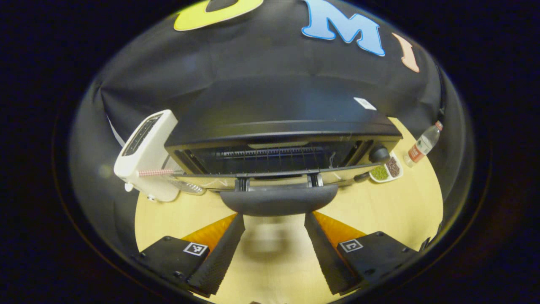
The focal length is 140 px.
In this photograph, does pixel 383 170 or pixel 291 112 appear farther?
pixel 383 170

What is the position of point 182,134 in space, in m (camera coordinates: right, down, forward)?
(-0.114, -0.028, 0.146)

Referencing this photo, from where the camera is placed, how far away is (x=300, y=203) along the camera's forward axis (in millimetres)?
106

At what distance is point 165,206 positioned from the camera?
0.823 ft

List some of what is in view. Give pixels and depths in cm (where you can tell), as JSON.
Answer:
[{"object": "knobs", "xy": [378, 154], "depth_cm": 15.6}, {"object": "door", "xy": [274, 177]}, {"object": "red-checked strip", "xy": [155, 172]}, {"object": "wooden table", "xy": [379, 211]}, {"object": "oven", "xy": [278, 126], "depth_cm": 14.2}, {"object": "white toaster", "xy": [145, 154]}]

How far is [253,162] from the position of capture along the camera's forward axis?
30.1 cm

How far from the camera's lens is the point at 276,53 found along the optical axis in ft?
0.997

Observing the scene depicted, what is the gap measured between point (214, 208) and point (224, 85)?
31.0cm

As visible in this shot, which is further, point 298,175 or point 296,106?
point 296,106

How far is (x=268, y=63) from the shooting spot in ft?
1.095

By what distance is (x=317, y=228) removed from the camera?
0.101m

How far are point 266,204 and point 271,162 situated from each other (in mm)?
195

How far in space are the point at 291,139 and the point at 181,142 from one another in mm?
129

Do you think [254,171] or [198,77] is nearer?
[254,171]

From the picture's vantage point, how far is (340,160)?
8.85 inches

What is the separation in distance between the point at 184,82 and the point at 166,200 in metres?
0.436

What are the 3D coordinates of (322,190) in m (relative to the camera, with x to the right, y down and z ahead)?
(0.044, 0.034, 0.103)

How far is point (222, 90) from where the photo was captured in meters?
0.228
